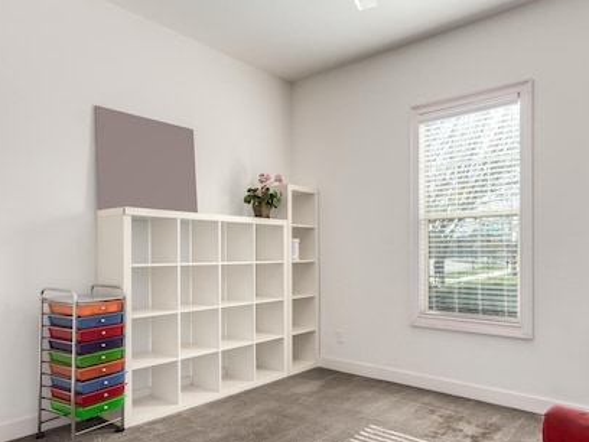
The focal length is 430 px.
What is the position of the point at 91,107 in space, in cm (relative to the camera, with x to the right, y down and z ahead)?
(-138, -78, 333)

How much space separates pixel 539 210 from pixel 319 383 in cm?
227

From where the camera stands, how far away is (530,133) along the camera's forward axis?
115 inches

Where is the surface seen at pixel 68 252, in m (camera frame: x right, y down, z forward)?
(-1.48, 0.22, 3.15)

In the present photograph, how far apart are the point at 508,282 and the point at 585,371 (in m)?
0.78

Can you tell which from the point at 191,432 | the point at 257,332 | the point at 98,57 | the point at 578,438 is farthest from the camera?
the point at 257,332

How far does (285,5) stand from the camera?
3262 mm

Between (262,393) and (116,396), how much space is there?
1.11 meters

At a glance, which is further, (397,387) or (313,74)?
(313,74)

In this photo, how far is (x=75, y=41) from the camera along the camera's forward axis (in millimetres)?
3275

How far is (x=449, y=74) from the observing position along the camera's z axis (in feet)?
11.2

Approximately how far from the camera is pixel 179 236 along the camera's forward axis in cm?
333

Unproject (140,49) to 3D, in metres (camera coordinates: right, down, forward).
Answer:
(-1.13, -1.29, 3.60)

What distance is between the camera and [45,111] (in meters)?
3.12

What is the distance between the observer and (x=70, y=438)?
279 cm

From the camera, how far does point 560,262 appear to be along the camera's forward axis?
8.93ft

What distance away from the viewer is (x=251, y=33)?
3.74 m

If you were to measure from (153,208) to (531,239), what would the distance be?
283 cm

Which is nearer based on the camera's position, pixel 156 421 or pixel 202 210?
pixel 156 421

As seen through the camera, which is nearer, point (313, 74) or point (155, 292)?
point (155, 292)

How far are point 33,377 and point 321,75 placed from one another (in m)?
3.46

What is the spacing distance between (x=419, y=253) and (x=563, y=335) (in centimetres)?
127

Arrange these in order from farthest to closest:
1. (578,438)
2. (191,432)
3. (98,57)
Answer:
1. (98,57)
2. (191,432)
3. (578,438)
